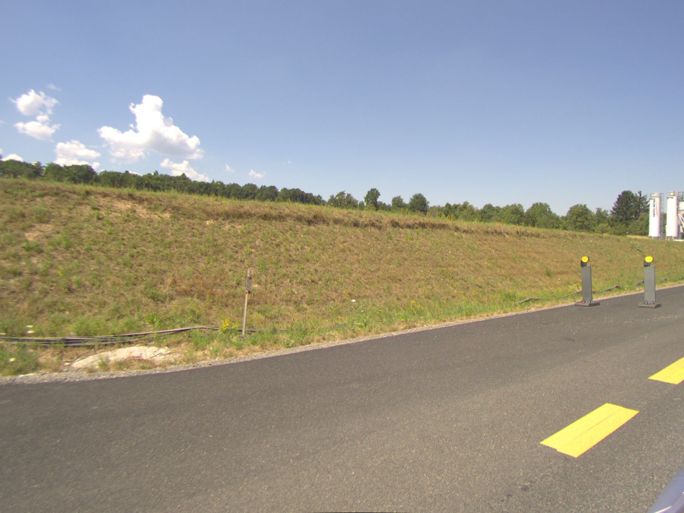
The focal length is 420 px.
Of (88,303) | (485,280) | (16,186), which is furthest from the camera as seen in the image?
(485,280)

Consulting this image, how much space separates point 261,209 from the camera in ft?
47.2

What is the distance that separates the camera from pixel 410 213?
2004 centimetres

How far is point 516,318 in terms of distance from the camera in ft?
31.9

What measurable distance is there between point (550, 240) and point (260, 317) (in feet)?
70.7

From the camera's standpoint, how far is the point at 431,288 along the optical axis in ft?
46.8

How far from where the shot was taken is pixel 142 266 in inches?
401

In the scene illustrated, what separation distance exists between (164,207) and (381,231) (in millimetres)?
7996

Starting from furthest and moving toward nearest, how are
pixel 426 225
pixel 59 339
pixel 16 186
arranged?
1. pixel 426 225
2. pixel 16 186
3. pixel 59 339

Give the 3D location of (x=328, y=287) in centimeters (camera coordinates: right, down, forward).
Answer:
(-36, 85, 1204)

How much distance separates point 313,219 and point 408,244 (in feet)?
13.1

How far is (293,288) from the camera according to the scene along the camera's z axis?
11348 millimetres

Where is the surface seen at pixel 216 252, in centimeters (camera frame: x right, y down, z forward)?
(-339, -10, 1166)

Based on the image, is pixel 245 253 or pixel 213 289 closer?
pixel 213 289

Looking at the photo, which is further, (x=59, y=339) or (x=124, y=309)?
(x=124, y=309)

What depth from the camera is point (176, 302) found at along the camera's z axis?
9.46 metres

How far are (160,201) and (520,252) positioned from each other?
55.6ft

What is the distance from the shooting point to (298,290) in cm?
1137

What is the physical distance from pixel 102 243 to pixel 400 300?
795 cm

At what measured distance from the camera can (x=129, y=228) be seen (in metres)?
11.4

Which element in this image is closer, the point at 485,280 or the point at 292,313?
the point at 292,313

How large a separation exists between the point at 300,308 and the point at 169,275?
3.15 meters

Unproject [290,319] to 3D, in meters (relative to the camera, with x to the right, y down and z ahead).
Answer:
(-1.21, 1.43, 10.10)
